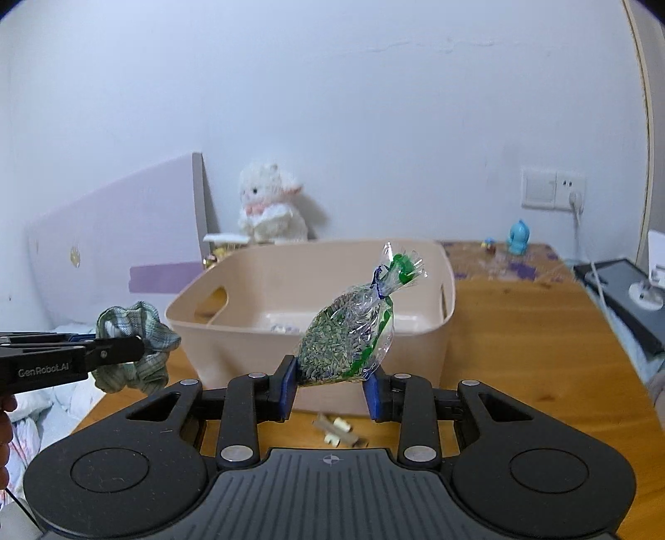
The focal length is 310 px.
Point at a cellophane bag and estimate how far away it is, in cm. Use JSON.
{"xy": [347, 340], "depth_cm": 11.9}
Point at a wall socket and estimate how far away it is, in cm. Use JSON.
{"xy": [545, 190], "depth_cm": 56.3}
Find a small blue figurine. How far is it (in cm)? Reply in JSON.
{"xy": [518, 239], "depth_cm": 56.9}
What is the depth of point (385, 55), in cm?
52.1
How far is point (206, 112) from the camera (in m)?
0.678
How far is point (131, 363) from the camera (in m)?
0.197
